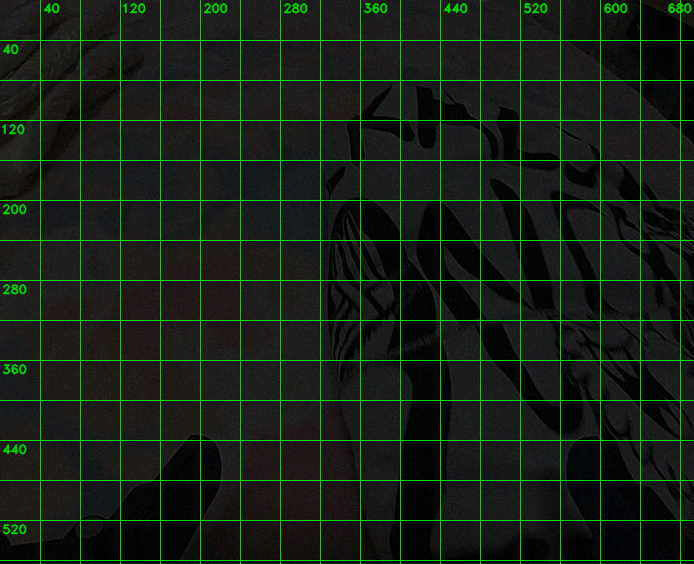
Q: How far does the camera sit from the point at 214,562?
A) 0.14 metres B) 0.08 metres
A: A)
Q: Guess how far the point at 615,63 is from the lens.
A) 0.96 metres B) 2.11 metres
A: A)
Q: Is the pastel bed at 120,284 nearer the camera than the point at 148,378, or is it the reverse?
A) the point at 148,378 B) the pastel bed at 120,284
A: A)
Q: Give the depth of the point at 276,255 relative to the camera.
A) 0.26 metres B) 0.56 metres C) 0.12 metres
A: A)
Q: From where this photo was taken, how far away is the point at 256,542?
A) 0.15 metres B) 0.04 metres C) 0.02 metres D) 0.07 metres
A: A)
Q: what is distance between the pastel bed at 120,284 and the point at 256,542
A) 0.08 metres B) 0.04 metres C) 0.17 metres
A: C)
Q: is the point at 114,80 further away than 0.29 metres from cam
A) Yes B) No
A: A)
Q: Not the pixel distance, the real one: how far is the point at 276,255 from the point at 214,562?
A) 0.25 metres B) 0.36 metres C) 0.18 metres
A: C)
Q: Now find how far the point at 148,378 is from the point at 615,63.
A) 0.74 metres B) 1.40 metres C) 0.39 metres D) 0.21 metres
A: B)
